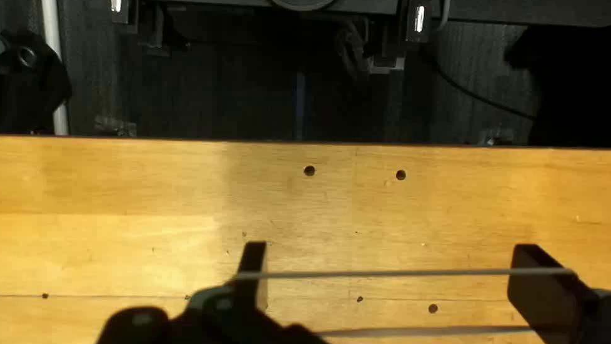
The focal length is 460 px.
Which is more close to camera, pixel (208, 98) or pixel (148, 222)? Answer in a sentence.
Pixel (148, 222) is closest.

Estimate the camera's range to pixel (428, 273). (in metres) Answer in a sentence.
I'd say 0.418 meters.

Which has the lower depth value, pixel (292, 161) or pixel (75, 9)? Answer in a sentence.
I'd say pixel (292, 161).

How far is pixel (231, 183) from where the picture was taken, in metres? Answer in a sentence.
I'd estimate 0.399 meters.

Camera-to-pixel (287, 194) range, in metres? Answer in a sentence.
That's 0.402 meters.

